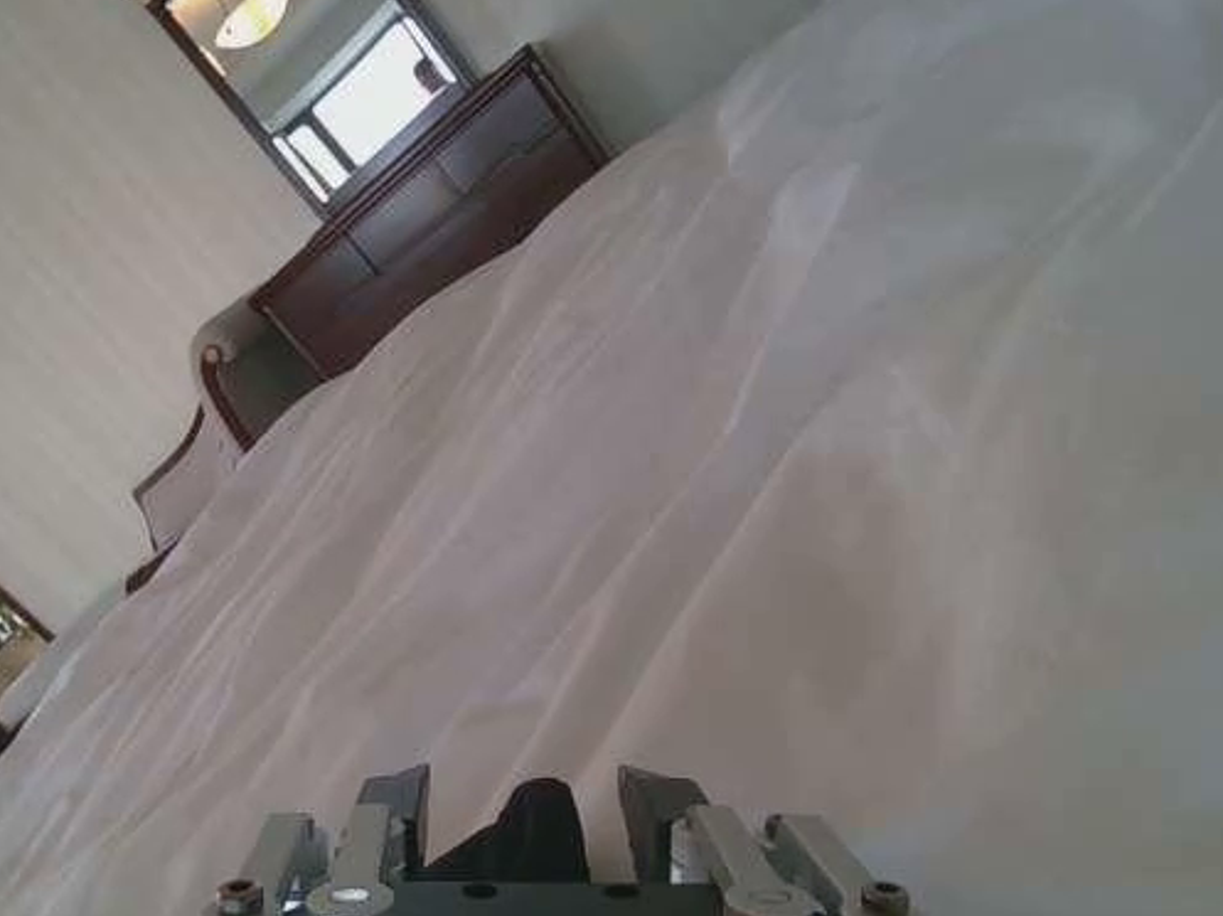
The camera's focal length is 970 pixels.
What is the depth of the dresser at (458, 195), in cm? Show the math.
Real size ≈ 113.4 cm
Edge pixels: (293, 346), (565, 99)
Size in the image = √((565 − 293)² + (346 − 99)²) = 367 px
Distance from the camera = focal length × real size ÷ size in the image = 970 × 113.4 ÷ 367 = 299.7 cm
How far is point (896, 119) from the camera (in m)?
0.513
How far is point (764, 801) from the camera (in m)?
0.228
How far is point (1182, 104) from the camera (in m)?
0.327
